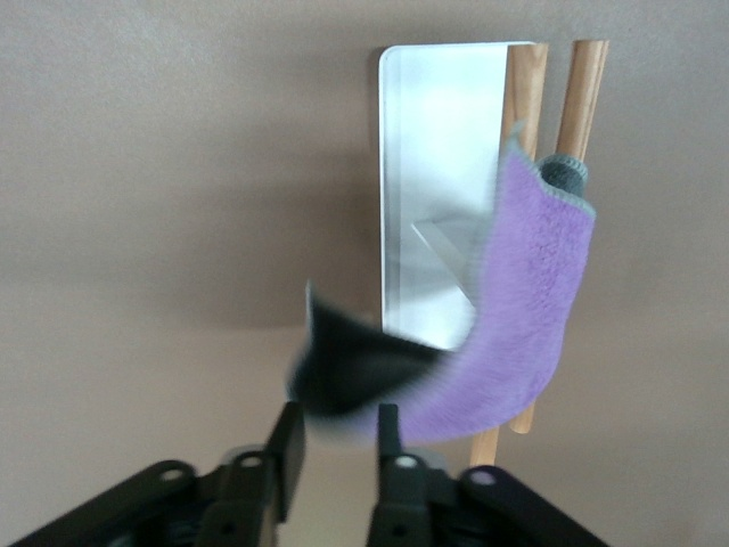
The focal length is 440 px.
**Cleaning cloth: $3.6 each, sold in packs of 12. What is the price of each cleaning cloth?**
Each cleaning cloth costs $3.6.

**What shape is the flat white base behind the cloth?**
A rectangle with rounded corners

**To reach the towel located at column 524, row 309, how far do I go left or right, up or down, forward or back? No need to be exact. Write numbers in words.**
right eight centimetres, up five centimetres, forward four centimetres

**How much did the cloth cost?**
The photo can't tell us that.

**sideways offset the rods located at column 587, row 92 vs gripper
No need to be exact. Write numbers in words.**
right eleven centimetres

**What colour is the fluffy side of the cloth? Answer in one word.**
Purple

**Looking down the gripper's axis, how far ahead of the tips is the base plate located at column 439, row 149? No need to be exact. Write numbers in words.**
fifteen centimetres

